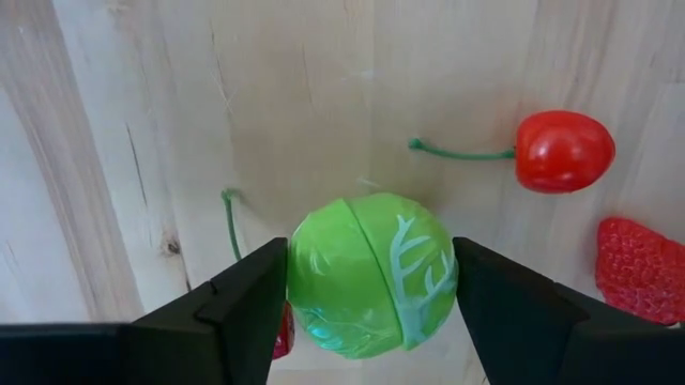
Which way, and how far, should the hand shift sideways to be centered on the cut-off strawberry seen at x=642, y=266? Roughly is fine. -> right by 8 centimetres
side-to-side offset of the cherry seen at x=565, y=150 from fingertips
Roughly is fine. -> right by 5 centimetres
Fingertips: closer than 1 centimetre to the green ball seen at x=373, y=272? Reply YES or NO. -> NO
